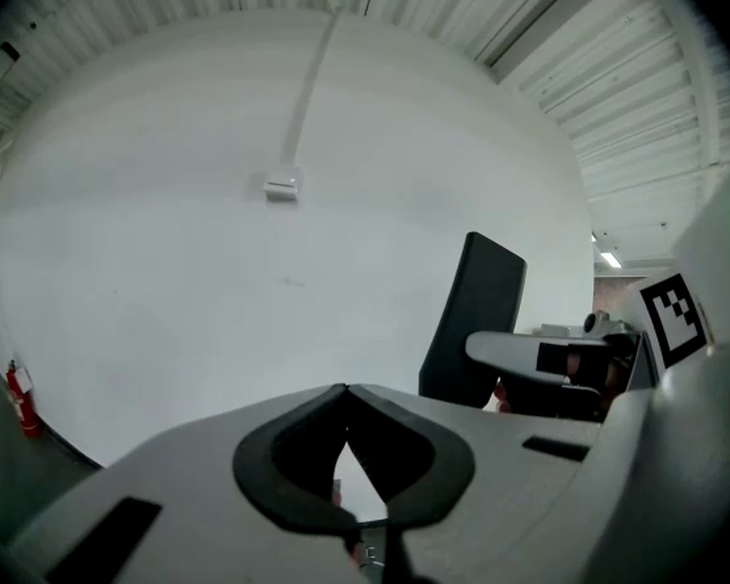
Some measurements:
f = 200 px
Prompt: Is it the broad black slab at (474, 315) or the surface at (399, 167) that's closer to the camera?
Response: The broad black slab at (474, 315)

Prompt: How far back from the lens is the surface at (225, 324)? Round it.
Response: 0.45 metres

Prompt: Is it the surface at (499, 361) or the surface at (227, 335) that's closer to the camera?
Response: The surface at (499, 361)

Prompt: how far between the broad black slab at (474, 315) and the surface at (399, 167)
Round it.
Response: 0.59 metres

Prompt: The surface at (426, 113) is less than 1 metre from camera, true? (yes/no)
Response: Yes

